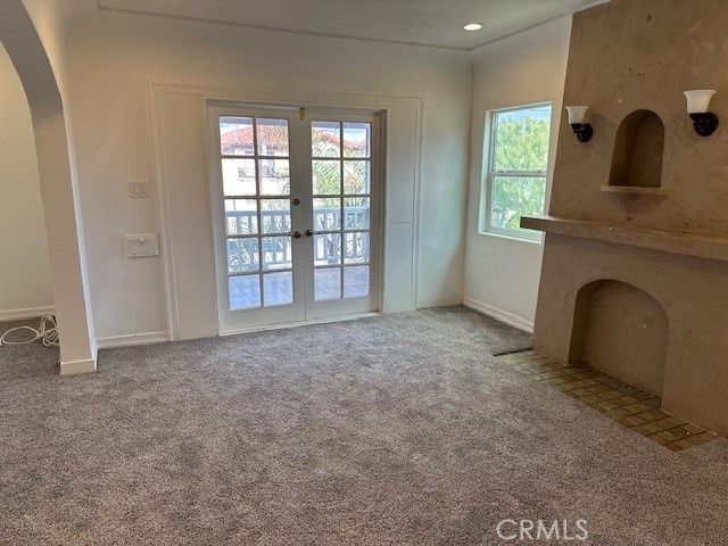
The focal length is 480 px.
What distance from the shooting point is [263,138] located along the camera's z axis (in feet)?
13.6

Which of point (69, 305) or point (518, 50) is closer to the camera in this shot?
point (69, 305)

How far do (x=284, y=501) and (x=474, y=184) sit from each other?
12.0ft

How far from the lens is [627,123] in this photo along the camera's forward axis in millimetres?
3111

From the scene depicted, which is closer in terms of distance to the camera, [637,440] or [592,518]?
[592,518]

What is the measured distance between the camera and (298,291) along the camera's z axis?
179 inches

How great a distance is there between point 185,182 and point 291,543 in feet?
9.60

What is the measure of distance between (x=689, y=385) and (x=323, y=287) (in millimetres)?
2986

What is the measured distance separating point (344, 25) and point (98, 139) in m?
2.07

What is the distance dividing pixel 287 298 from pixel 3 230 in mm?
2668

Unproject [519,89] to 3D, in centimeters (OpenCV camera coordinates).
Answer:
(134, -159, 417)

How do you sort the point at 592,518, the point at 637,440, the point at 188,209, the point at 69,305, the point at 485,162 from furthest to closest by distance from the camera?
the point at 485,162 > the point at 188,209 > the point at 69,305 > the point at 637,440 > the point at 592,518

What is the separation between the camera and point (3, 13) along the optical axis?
2256mm

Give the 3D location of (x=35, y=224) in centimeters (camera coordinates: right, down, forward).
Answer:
(-306, -45, 450)

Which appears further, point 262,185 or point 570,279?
point 262,185

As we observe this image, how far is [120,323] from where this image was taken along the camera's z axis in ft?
13.0

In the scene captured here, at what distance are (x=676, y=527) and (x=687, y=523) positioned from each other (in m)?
0.06

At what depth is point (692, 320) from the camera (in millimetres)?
2732

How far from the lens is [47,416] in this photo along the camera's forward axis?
9.26ft

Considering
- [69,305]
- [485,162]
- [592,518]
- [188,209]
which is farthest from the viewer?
[485,162]

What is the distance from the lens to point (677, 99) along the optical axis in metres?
2.77

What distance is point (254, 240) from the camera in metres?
4.27

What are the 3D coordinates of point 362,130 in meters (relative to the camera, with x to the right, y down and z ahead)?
(-0.02, -1.34, 4.52)
